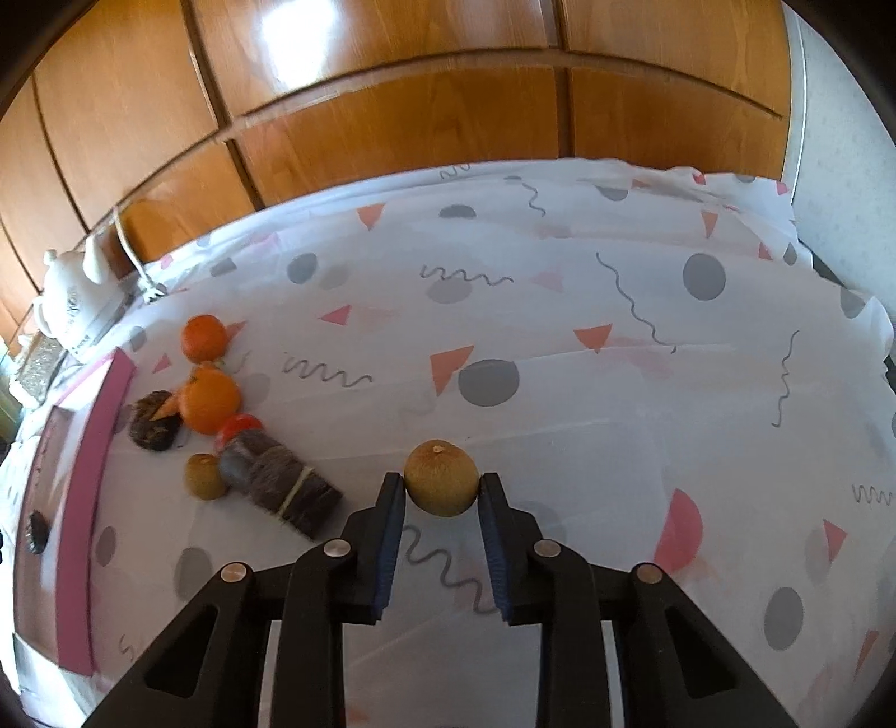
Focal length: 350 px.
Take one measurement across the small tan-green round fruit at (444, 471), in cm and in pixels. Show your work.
Actual span ~ 2.6 cm
Opposite edges: (425, 511), (457, 446)
Apparent span = sqrt((457 - 425)**2 + (511 - 446)**2) = 72 px
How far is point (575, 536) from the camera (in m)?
0.12
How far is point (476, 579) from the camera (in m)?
0.12
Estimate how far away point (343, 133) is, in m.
0.29
